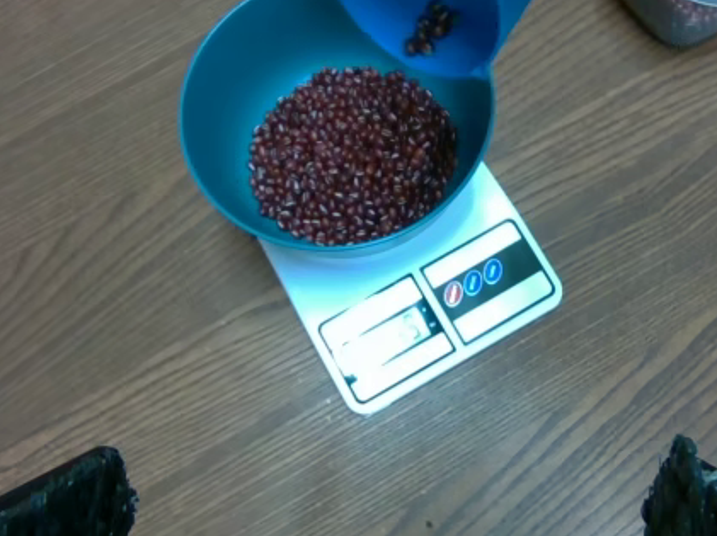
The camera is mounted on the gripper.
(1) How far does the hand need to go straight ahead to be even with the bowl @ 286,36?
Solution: 29.6 centimetres
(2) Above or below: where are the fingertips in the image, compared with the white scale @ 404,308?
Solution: Below
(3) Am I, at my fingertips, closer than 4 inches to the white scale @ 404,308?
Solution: No
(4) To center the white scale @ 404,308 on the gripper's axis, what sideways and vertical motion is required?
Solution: Right by 0.2 centimetres, down by 9.1 centimetres
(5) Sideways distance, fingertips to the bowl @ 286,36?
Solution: Left by 6.9 centimetres
